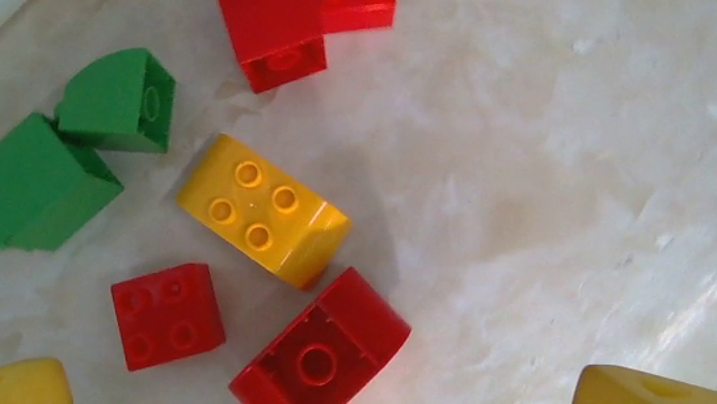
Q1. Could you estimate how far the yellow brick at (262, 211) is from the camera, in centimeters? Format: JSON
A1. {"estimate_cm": 18.2}

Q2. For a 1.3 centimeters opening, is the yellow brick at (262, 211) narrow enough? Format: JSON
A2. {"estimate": false}

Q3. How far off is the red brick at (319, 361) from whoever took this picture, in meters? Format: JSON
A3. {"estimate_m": 0.175}

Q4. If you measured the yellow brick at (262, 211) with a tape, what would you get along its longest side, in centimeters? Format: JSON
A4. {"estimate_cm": 6.1}

